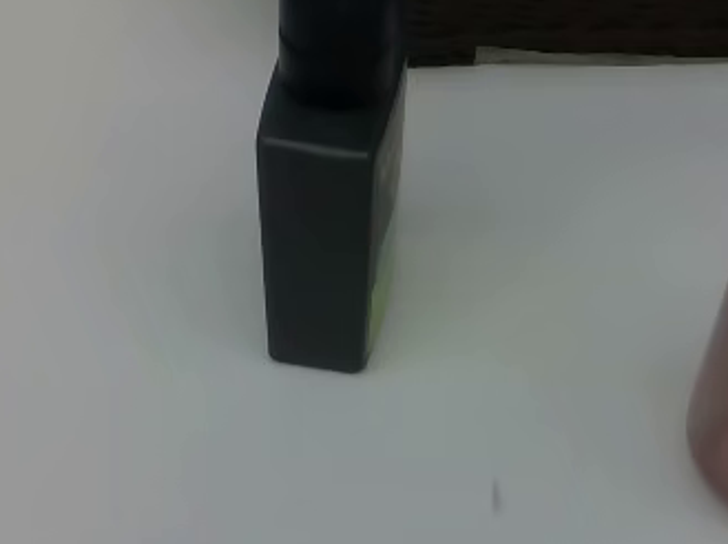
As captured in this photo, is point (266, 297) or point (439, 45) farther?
point (439, 45)

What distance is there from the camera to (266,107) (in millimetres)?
376

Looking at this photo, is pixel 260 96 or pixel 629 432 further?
pixel 260 96

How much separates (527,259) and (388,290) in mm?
58

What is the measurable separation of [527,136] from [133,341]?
176 mm

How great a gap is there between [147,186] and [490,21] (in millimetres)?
147

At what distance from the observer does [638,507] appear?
1.357 feet

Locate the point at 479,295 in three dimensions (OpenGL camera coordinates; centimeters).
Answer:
(4.1, -0.8, -47.2)

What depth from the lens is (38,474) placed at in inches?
16.59

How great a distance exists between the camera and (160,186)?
0.51m

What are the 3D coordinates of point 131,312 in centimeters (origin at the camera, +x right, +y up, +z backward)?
(-8.0, -1.4, -46.6)

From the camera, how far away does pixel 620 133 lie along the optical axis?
0.53 metres

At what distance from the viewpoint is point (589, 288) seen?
0.47 m

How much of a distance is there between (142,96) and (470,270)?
0.15 m

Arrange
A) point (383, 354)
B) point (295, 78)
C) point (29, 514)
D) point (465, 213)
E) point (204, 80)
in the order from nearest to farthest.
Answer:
point (295, 78) < point (29, 514) < point (383, 354) < point (465, 213) < point (204, 80)

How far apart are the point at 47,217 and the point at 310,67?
0.559 ft

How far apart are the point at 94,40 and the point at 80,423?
0.633 ft

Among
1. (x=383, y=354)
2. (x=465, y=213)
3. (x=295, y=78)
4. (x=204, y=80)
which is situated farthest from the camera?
(x=204, y=80)

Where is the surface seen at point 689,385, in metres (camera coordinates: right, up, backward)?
(0.109, -0.038, -0.446)

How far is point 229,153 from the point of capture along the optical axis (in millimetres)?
519

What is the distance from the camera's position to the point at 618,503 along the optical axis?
0.41 meters

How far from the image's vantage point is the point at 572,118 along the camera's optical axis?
53.4cm
